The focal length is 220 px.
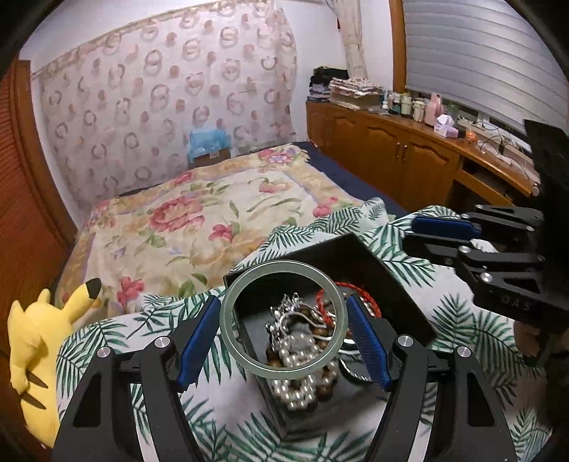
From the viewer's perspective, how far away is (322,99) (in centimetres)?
167.8

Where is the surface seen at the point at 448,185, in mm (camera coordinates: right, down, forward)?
(916, -313, 937)

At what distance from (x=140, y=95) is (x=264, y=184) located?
1.38 meters

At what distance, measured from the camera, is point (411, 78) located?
115.9 centimetres

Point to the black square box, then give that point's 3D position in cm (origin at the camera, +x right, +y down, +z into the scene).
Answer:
(368, 272), at (7.9, 2.9, 19.2)

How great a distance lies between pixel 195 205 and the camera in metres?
0.92

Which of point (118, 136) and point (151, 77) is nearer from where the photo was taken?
point (151, 77)

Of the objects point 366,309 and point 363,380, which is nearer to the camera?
point 366,309

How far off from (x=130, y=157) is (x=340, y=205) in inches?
67.92

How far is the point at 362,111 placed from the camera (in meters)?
1.33

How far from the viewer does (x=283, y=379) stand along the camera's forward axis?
3.77 inches

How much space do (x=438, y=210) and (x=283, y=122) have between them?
6.156ft

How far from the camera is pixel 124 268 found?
634 mm

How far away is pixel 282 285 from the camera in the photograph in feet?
0.66

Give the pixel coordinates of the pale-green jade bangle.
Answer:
(228, 320)

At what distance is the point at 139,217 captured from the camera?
2.929 feet

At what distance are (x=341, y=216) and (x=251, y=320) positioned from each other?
1.666 ft

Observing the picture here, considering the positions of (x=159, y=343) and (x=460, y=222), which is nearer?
(x=159, y=343)

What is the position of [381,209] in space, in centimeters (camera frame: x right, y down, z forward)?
(33.9, -11.5, 70.8)
